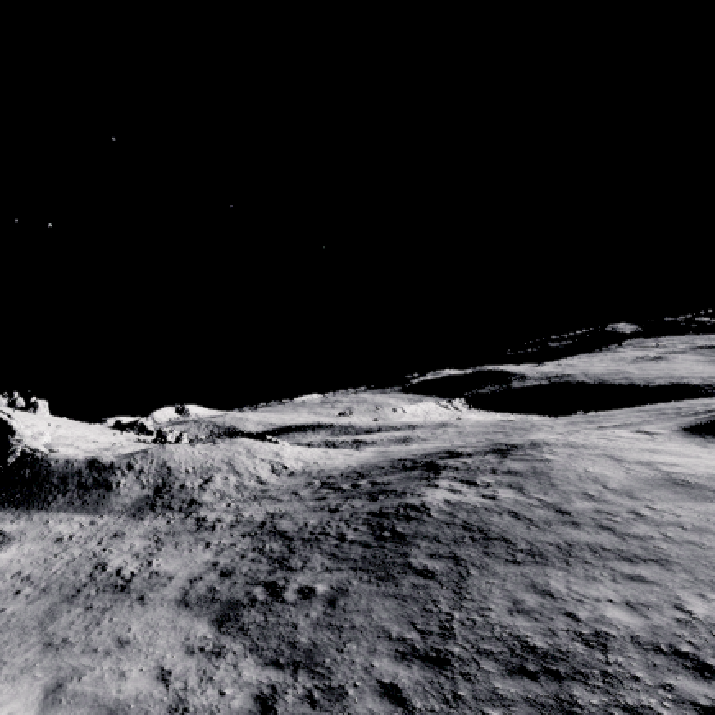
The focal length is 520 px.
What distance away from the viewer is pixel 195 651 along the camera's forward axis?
31.7ft

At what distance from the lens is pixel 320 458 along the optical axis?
35749 mm

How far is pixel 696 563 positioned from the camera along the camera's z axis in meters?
11.4

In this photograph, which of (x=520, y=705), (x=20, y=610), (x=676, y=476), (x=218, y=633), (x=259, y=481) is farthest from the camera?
(x=259, y=481)

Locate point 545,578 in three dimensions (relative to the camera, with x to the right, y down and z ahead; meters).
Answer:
(3.76, 4.61, 11.20)

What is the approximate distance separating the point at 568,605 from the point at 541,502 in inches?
246

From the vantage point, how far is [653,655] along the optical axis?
8.30 metres

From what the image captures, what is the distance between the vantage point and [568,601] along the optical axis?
1019cm

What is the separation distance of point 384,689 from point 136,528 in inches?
668

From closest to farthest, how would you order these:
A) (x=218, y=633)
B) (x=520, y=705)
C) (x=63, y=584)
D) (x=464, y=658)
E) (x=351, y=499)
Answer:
(x=520, y=705)
(x=464, y=658)
(x=218, y=633)
(x=63, y=584)
(x=351, y=499)

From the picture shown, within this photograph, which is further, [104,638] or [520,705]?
[104,638]

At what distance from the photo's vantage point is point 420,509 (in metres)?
16.4

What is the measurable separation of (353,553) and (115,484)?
19636mm

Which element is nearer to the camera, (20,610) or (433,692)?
(433,692)

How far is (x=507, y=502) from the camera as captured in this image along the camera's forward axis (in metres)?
16.3

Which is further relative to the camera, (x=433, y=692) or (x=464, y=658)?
(x=464, y=658)

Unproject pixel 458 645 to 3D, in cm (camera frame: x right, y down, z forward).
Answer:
(163, 489, 892)

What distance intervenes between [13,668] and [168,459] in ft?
76.0

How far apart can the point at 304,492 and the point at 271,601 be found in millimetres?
12581

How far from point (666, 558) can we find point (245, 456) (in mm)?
26535

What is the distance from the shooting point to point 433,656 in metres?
8.66

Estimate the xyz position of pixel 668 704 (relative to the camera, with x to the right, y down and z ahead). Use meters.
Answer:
(3.93, 4.52, 7.18)

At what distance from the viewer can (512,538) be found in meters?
13.4
